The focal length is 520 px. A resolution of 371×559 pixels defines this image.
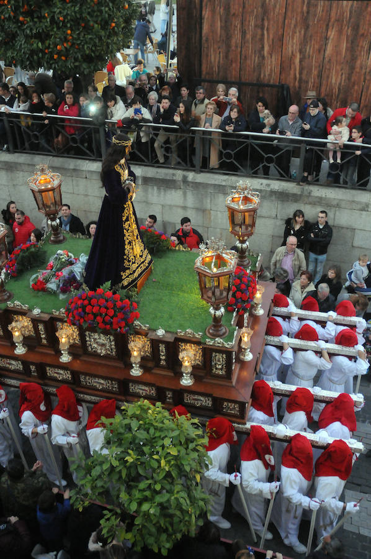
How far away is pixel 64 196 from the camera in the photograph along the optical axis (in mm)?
11508

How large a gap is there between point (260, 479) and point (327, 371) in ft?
7.10

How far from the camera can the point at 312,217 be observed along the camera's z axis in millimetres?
9812

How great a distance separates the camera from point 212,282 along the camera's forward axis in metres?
5.86

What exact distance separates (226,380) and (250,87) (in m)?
7.39

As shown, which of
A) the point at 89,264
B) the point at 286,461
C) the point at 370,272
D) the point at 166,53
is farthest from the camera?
the point at 166,53

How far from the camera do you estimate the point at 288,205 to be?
987 cm

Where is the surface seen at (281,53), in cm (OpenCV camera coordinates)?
(199, -469, 1079)

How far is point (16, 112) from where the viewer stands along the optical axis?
10.9 meters

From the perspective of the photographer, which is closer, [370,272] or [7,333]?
[7,333]

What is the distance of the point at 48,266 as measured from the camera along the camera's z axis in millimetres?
7609

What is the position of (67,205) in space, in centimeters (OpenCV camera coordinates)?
(-230, -143, 1010)

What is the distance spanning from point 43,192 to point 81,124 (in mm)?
3685

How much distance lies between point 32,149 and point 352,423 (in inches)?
355

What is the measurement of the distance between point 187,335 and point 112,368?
118 cm

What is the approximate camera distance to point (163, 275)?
770 centimetres

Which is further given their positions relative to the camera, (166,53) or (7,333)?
(166,53)

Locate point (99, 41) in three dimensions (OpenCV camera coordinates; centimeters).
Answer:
(-161, -445, 971)

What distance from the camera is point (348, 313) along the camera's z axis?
7801 millimetres

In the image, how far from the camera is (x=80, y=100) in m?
10.7

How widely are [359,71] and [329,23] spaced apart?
3.61 feet

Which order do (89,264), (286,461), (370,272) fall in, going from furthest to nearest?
(370,272) > (89,264) > (286,461)
